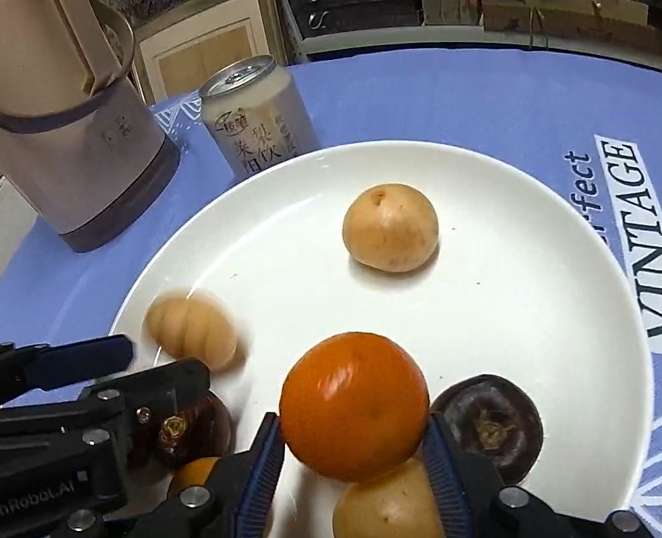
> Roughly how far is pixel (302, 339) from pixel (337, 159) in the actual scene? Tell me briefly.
Roughly 4.3 in.
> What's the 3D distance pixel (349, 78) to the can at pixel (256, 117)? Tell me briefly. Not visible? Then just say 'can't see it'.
Roughly 7.0 in.
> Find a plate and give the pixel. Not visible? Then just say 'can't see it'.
(516, 316)
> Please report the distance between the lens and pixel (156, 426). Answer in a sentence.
It's roughly 5.9 in from the lens.
